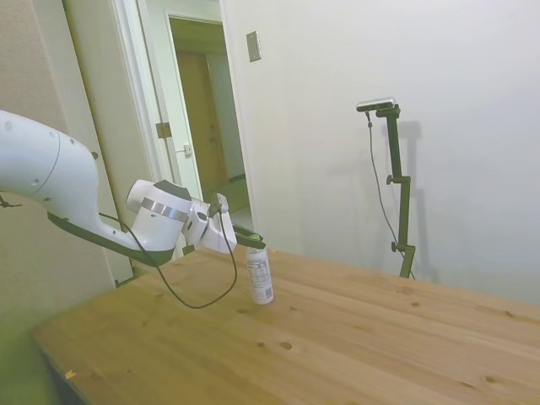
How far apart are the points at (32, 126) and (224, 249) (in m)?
0.432
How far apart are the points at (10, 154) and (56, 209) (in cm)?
11.4
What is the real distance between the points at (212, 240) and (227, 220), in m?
0.121
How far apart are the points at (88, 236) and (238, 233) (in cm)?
36.0
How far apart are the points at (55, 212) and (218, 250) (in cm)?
33.8
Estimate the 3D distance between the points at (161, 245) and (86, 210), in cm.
17.0
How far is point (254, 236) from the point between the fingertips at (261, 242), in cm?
2.4
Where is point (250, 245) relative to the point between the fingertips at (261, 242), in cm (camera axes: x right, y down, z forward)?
-2.7, 0.5, -3.3
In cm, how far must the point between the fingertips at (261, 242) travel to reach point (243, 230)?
5.8
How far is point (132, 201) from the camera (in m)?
0.733
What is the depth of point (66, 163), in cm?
48.3
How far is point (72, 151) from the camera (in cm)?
49.5
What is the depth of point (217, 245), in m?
0.753
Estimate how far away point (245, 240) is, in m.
0.842
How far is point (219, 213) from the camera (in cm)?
88.1
